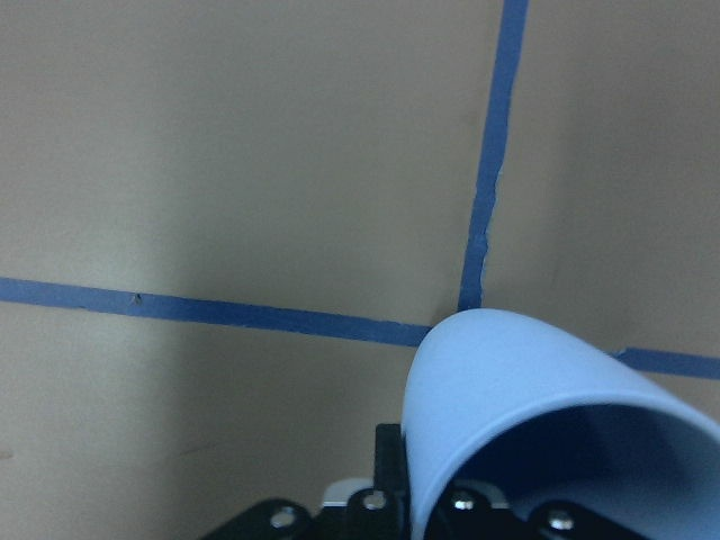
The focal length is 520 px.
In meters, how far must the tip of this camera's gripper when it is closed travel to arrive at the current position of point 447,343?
0.04

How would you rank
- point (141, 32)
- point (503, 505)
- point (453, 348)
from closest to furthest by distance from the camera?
point (503, 505) < point (453, 348) < point (141, 32)

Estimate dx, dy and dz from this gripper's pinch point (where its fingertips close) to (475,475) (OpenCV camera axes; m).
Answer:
(0.029, 0.018, 0.032)

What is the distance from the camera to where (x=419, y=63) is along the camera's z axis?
8.24 inches

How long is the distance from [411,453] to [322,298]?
96 millimetres

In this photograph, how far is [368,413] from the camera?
0.23 meters

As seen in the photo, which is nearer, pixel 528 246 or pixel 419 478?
pixel 419 478

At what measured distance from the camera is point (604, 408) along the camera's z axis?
178 mm

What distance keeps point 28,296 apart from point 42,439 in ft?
0.21

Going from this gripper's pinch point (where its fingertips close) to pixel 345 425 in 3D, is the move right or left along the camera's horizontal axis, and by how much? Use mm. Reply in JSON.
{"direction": "left", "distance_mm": 20}

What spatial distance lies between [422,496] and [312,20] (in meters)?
0.18

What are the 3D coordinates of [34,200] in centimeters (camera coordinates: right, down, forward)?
(-13.5, -2.8, 21.2)

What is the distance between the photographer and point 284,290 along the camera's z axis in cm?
21.9

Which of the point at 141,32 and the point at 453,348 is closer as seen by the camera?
the point at 453,348

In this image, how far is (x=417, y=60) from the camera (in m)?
0.21

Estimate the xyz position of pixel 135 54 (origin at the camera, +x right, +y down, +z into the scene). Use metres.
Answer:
(-0.091, -0.085, 0.206)

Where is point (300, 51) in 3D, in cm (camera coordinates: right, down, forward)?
(-2.6, -8.7, 20.8)

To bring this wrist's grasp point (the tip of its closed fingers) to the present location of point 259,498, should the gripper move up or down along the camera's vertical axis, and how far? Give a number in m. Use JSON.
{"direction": "down", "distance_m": 0.043}

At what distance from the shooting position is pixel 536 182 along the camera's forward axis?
21.6 centimetres

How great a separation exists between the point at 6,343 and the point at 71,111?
0.10m

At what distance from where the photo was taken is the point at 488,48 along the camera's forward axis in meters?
0.21

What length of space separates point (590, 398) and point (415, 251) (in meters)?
0.10

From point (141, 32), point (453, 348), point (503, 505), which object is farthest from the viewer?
point (141, 32)

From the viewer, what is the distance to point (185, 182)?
0.21 meters

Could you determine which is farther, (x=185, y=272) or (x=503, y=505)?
(x=185, y=272)

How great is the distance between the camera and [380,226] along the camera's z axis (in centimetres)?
21.7

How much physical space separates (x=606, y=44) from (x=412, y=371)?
15.3 cm
